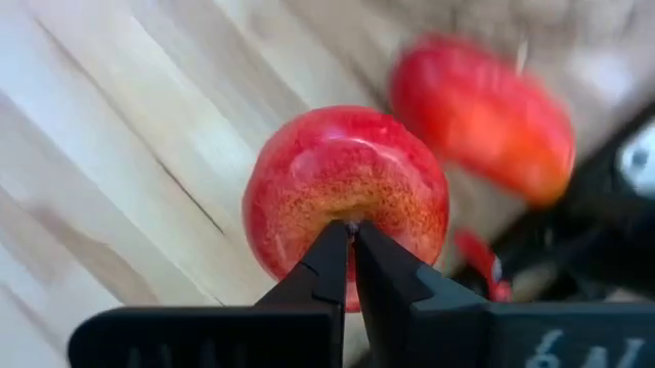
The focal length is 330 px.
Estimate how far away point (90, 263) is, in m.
0.232
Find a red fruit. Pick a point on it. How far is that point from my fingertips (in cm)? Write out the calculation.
Where the fingertips would meet: at (359, 242), depth ≈ 10.9 cm
Red fruit: at (346, 194), depth ≈ 10.7 cm
Forward = object depth - fingertip depth = 10.7 - 10.9 = -0.2 cm
Right of the fingertips ≈ -0.4 cm
Down from the fingertips ≈ -1.6 cm
Straight-line distance = √(forward² + right² + down²) = √((-0.2)² + (-0.4)² + (-1.6)²) = 1.7 cm
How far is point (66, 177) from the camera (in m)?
0.226
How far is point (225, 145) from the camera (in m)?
0.229
